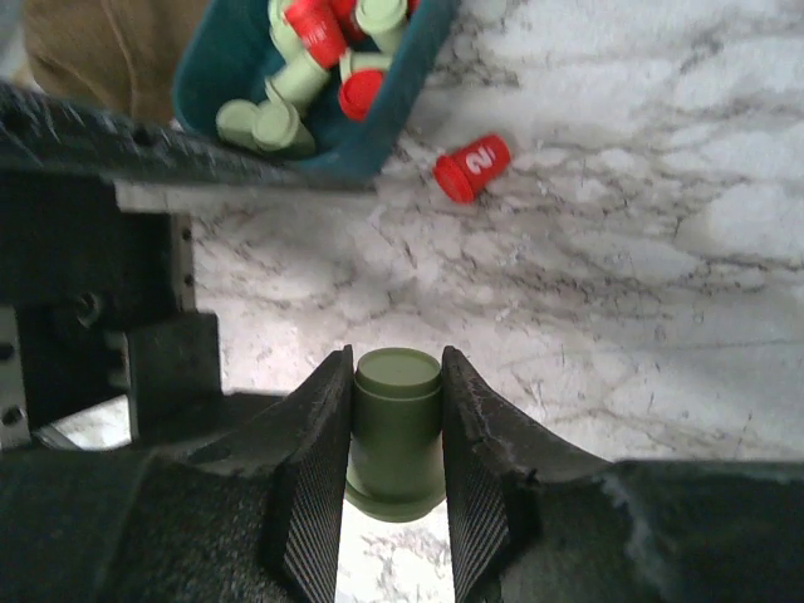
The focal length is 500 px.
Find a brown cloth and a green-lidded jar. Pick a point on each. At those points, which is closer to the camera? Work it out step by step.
Brown cloth: at (102, 53), depth: about 35.3 cm
Green-lidded jar: at (395, 474), depth: about 11.2 cm
Depths: 11.2 < 35.3
Closer to the camera: green-lidded jar
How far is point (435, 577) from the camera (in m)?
0.293
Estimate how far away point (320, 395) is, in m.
0.103
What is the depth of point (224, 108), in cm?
34.8
